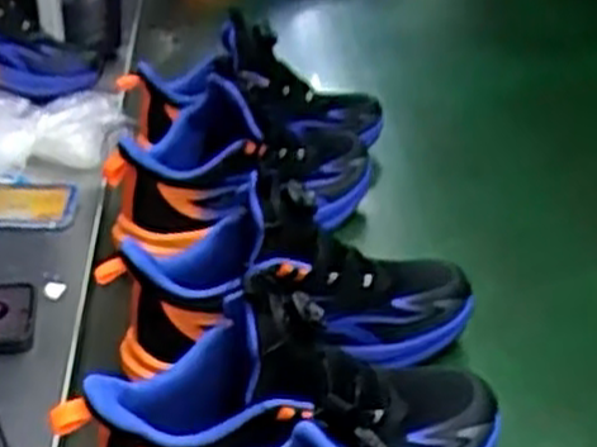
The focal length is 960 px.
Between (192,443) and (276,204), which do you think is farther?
(276,204)

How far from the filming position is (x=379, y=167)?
1093 mm

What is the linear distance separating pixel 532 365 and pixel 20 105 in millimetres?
613

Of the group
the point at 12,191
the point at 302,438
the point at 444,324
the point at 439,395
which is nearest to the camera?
the point at 302,438

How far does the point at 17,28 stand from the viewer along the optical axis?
1158 millimetres

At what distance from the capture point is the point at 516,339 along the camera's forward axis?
2.958 ft

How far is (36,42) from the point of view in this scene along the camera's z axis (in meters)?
1.146

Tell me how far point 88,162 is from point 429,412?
0.525 meters

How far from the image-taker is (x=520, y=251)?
3.316 feet

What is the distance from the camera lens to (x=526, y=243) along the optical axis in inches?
39.86

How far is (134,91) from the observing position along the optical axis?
1005mm

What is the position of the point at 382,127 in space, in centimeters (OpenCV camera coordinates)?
(9.5, -11.1, 114.2)

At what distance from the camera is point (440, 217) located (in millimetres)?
994

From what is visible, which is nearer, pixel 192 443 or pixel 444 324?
pixel 192 443

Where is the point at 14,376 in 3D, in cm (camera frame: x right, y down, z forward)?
(-21.2, 11.4, 69.4)

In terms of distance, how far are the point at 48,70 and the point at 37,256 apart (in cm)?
37.1

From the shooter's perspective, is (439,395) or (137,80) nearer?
(439,395)

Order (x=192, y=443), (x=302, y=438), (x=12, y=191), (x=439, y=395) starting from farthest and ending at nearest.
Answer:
1. (x=12, y=191)
2. (x=439, y=395)
3. (x=192, y=443)
4. (x=302, y=438)

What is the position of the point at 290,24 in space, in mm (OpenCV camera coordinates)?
(-18, -392, 1931)

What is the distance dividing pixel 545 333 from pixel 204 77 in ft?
1.284

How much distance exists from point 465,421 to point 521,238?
0.410 m

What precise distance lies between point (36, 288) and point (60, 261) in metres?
0.040

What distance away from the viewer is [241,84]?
87.4 centimetres
